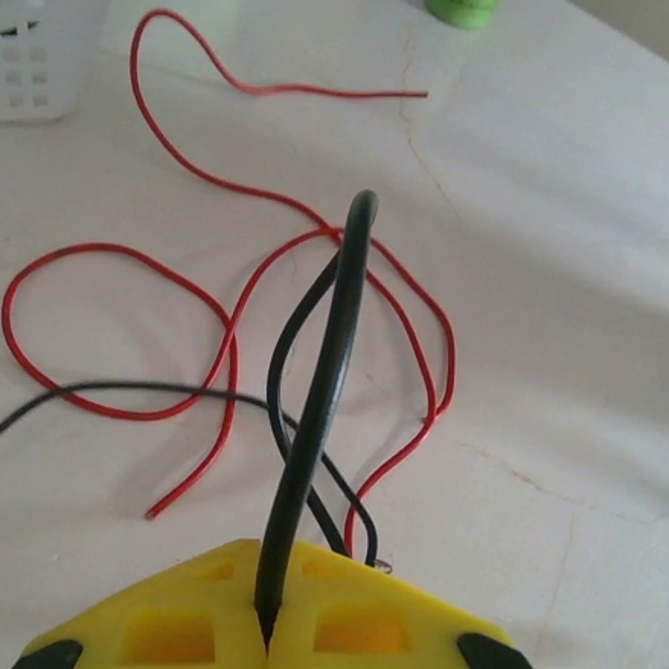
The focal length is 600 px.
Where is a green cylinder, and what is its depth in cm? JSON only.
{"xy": [464, 8], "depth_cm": 42.3}
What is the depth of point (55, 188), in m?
0.27
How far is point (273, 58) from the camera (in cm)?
36.2
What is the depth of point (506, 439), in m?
0.26
